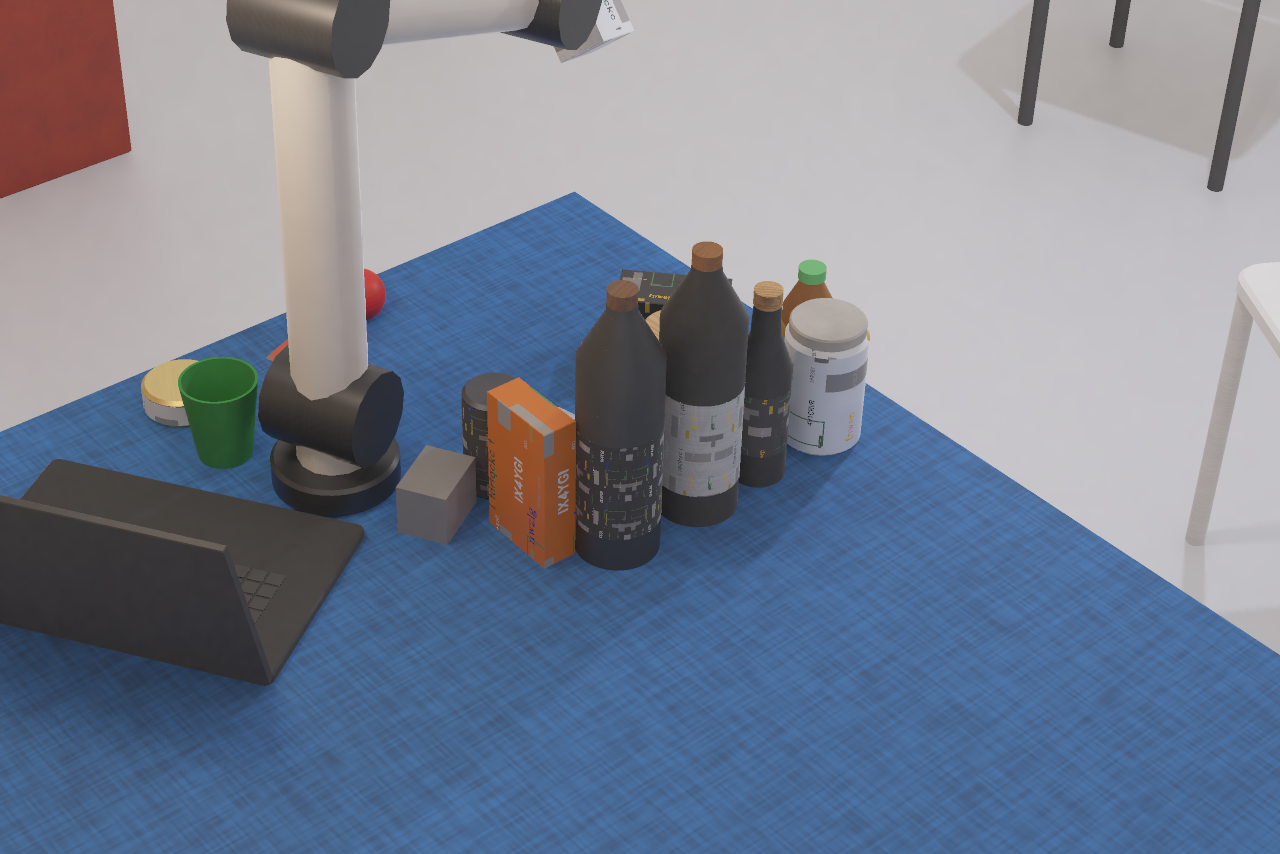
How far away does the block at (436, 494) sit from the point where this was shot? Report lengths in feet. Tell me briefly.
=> Maybe 7.7 feet.
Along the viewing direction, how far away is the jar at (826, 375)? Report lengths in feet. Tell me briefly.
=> Around 8.0 feet.
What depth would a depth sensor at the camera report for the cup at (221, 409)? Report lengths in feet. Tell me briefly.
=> 7.9 feet or so.
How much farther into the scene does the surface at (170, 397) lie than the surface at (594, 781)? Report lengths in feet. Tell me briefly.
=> Something like 1.3 feet.
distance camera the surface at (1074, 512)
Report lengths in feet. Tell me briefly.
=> 11.3 feet, roughly.
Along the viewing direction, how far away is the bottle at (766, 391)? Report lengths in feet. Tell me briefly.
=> Estimated at 7.9 feet.
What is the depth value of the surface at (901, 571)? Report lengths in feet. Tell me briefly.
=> Estimated at 7.8 feet.
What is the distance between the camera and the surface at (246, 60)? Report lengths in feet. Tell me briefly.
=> 14.7 feet, roughly.
